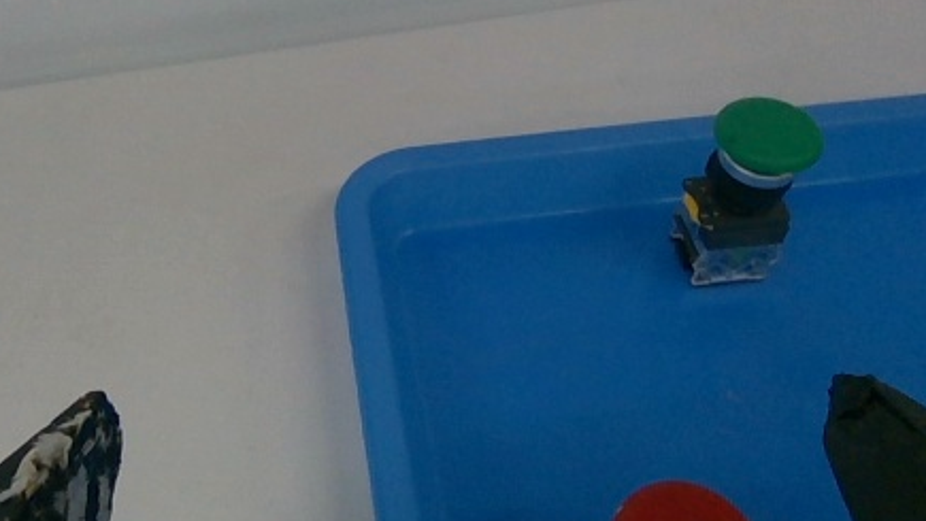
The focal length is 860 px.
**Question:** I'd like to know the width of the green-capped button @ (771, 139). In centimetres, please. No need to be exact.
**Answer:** Probably around 4cm.

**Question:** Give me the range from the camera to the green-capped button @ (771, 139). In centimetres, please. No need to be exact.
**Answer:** The depth is 31cm.

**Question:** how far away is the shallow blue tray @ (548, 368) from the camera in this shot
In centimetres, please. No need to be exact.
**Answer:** Estimated at 33cm.

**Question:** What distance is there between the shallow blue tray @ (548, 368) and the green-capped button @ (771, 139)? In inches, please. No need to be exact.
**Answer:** Estimated: 5in.

